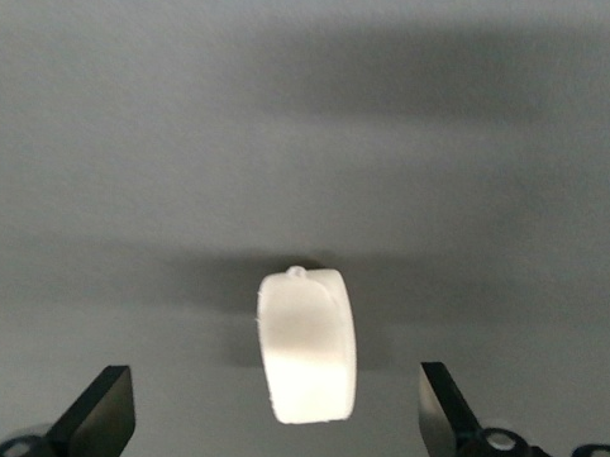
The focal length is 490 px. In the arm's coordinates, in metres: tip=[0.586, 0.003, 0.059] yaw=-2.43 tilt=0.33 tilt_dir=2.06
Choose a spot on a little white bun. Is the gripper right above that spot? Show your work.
Little white bun: at (306, 347)
Going straight down, the gripper lands at: (289, 331)
Gap right in the picture ≈ 0.006 m
Gap up in the picture ≈ -0.007 m
Picture right, in the arm's axes = (cos(yaw), sin(yaw)) = (cos(-2.43), sin(-2.43)) = (-0.757, -0.653)
Picture up, in the arm's axes = (-sin(yaw), cos(yaw)) = (0.653, -0.757)
Move = gap right * picture right + gap up * picture up = 0.006 * (-0.757, -0.653) + (-0.007) * (0.653, -0.757) = (-0.009, 0.001) m
New position = tip + move = (0.586, 0.003) + (-0.009, 0.001) = (0.577, 0.004) m
Distance to move = sqrt((-0.009)^2 + 0.001^2) = 0.009 m
Lined up (within 0.02 m)? 0.009 < 0.02, so yes
